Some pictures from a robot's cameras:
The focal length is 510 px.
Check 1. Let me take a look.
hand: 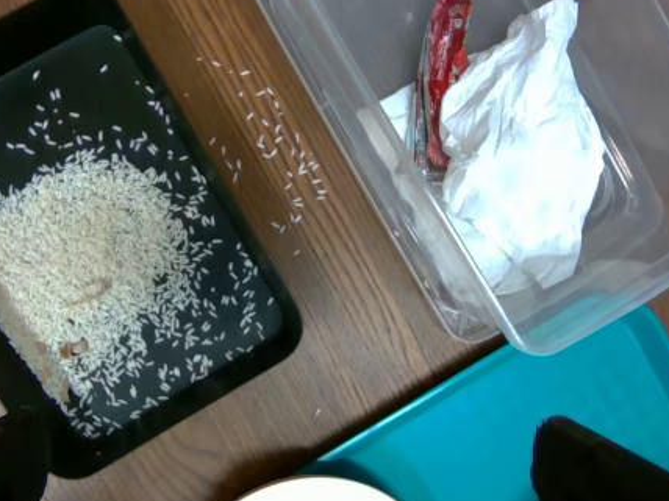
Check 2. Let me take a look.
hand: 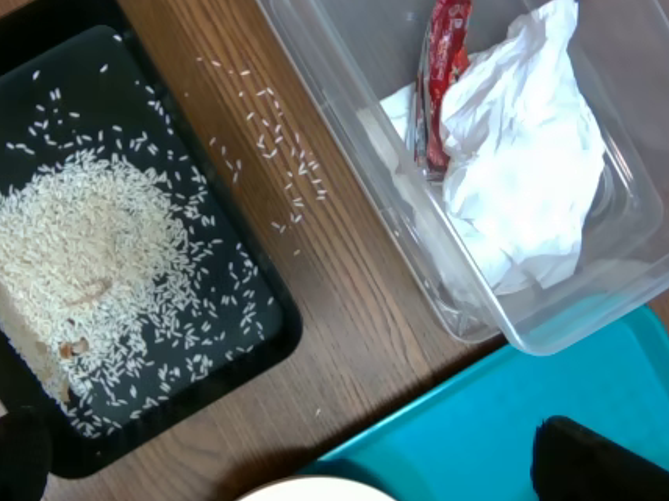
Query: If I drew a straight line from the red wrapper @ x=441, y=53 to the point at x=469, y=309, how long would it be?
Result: 17.8 centimeters
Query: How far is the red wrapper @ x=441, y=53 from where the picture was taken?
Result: 35.1 centimeters
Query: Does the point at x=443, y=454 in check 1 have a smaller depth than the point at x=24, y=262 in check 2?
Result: no
